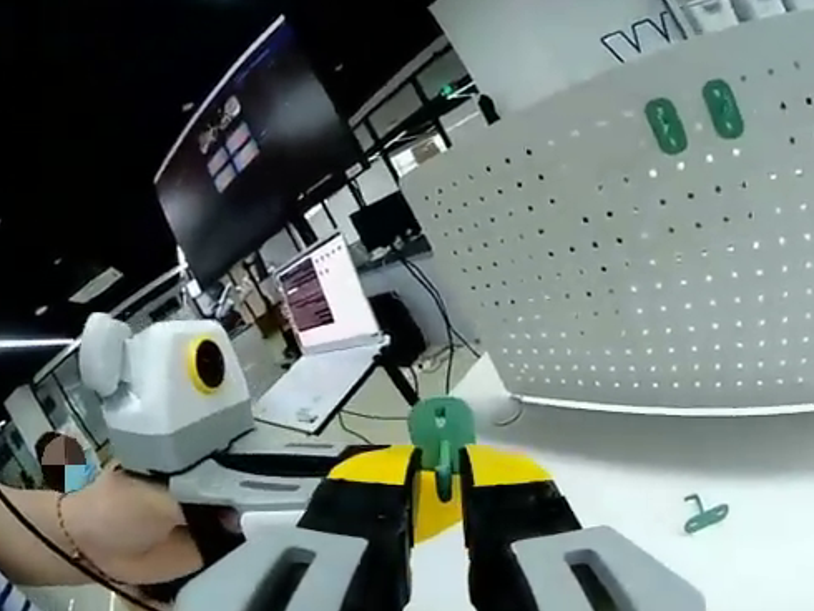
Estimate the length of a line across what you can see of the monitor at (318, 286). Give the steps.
True span ~ 23.5 cm
Edge pixels: (305, 251), (342, 345)
Span in pixels = sqrt((342 - 305)**2 + (345 - 251)**2) = 101 px
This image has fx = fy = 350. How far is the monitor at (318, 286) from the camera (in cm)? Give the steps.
Depth = focal length * true span / span in pixels = 350 * 23.5 / 101 = 81.4 cm
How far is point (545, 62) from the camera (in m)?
2.167
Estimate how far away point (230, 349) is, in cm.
15.5
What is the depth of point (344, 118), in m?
0.509
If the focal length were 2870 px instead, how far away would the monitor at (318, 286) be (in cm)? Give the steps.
Depth = focal length * true span / span in pixels = 2870 * 23.5 / 101 = 667.8 cm
